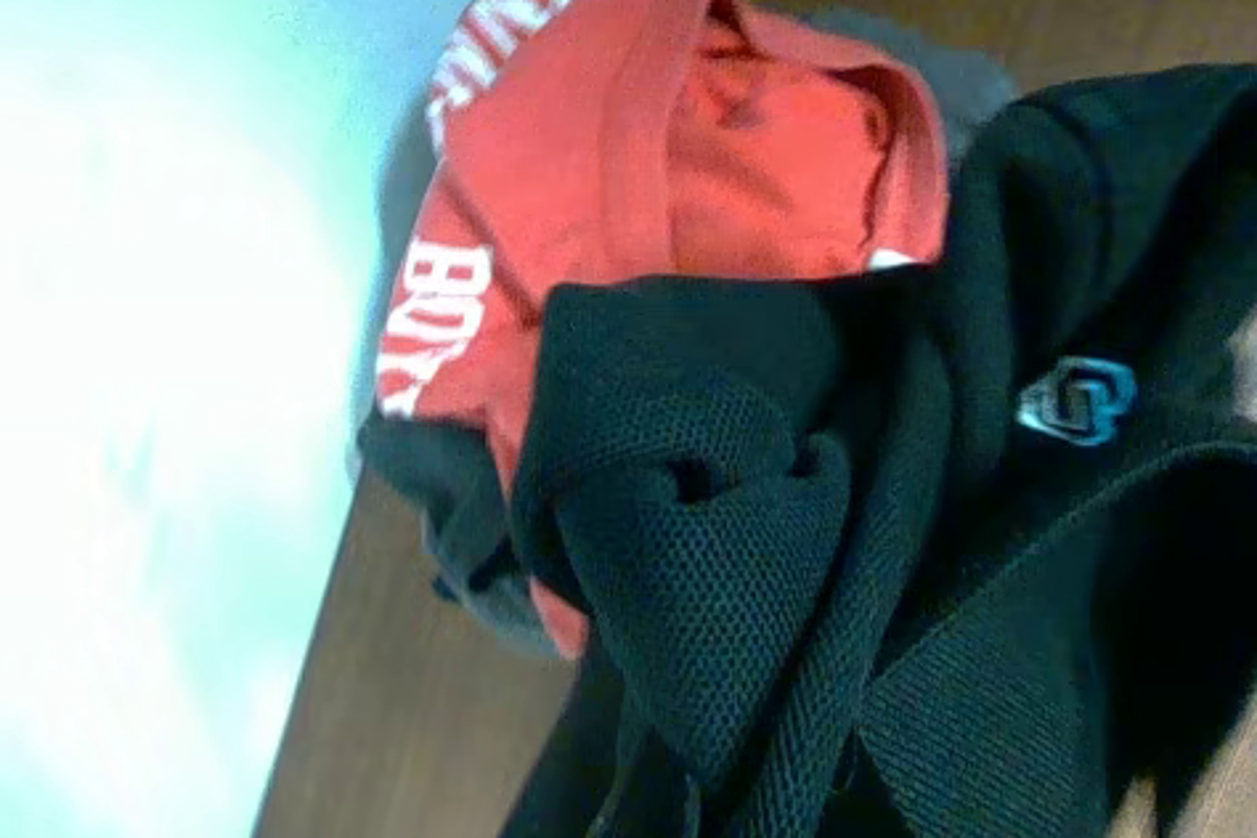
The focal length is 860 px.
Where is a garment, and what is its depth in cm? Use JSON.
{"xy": [735, 157], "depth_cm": 30.8}
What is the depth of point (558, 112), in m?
0.306
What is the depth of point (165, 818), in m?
0.449
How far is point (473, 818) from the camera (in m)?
0.463
